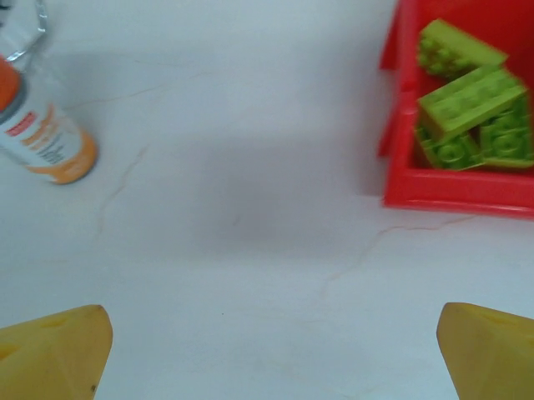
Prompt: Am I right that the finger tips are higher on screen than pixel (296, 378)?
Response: Yes.

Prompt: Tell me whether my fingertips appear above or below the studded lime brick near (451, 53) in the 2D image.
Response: Below.

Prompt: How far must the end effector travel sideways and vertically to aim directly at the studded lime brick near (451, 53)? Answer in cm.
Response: Right by 14.3 cm and up by 6.5 cm.

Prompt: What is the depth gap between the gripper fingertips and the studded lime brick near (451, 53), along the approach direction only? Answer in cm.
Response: ~21.4 cm.

